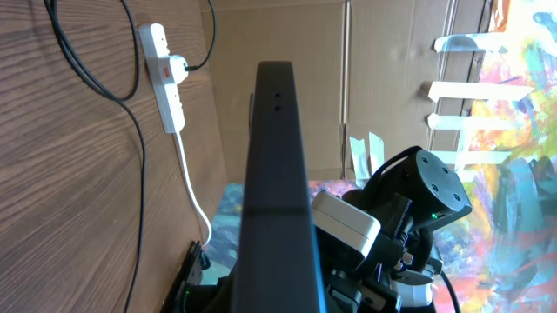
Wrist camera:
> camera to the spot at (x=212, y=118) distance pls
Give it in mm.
913 mm
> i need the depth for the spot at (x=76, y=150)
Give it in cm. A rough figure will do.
34 cm
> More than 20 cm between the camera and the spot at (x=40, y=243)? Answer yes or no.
yes
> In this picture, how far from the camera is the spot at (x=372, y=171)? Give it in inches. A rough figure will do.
41 in
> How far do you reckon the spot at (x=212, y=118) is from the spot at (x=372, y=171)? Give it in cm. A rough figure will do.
61 cm
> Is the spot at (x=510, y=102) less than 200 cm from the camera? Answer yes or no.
yes
